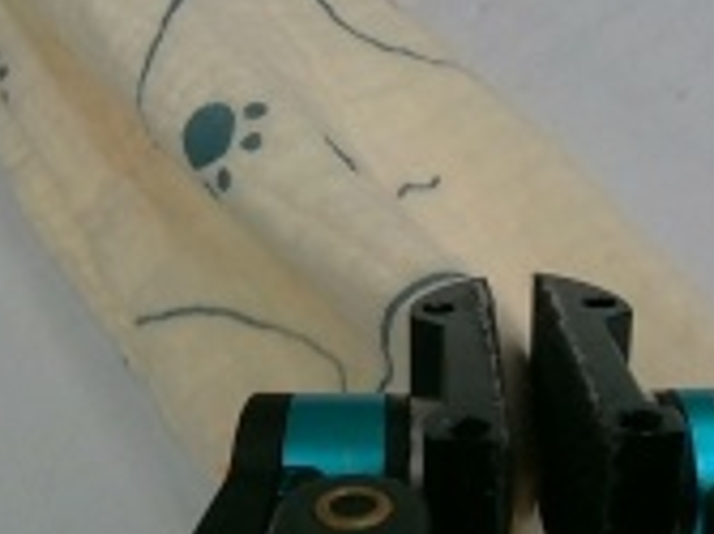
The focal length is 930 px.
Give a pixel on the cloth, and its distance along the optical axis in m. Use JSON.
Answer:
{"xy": [215, 160], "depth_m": 0.164}

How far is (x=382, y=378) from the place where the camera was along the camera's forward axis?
131 mm

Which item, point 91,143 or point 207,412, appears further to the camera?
point 91,143

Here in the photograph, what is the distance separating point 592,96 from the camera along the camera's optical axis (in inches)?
7.14

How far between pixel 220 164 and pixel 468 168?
1.68 inches

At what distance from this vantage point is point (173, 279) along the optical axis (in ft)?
0.567

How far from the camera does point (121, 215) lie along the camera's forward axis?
0.186 metres

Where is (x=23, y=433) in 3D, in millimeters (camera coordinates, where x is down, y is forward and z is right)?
(30, 166, -58)

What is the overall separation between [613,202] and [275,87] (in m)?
0.064

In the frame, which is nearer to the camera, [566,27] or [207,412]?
[207,412]

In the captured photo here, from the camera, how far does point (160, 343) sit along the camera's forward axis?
0.166m

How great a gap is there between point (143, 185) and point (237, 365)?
4.9 cm

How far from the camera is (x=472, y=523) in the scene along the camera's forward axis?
7.6 cm

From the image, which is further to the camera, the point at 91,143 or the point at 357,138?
the point at 91,143

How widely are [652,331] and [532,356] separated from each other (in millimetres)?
36

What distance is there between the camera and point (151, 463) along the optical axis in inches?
6.12

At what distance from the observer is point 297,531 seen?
66 millimetres

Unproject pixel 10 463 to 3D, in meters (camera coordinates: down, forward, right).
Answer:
(0.034, 0.163, -0.060)
